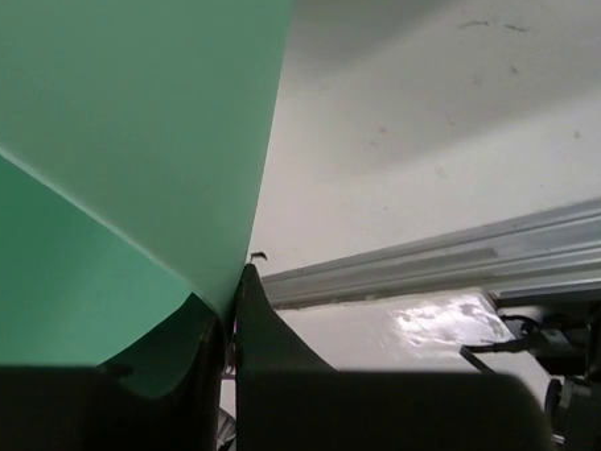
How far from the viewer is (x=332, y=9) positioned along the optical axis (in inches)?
12.91

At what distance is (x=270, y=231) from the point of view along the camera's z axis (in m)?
0.540

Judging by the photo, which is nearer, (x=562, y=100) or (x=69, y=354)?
(x=69, y=354)

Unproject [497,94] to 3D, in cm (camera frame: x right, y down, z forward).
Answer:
(12.0, -8.0, 32.4)

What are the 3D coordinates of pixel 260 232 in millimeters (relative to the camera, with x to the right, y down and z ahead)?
(-43, 8, 549)

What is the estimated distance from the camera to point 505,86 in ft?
1.044

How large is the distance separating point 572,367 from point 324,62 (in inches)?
13.63

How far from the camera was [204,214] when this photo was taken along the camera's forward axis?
109mm

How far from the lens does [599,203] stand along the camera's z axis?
35.2 cm

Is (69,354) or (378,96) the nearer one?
(69,354)

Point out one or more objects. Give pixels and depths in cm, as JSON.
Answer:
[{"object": "bin wall", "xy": [57, 87], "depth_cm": 8.4}]

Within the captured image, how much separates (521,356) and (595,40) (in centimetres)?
30.7

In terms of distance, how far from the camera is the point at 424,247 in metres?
0.455

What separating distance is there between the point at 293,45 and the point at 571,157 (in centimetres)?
19.3

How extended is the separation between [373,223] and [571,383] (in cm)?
18.8

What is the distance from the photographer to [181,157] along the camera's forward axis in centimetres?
10.4

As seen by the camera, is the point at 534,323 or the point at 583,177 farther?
the point at 534,323

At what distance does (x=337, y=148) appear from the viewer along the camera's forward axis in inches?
16.32
